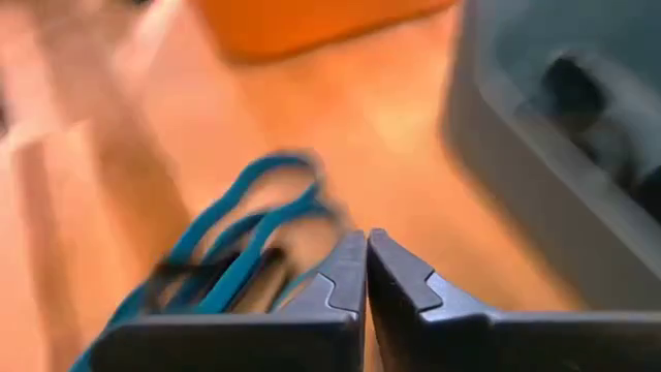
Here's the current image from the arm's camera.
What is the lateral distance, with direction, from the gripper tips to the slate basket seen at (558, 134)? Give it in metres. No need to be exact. My estimate is 0.14 metres to the right.
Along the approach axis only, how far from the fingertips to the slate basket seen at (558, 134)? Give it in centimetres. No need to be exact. 12 centimetres.
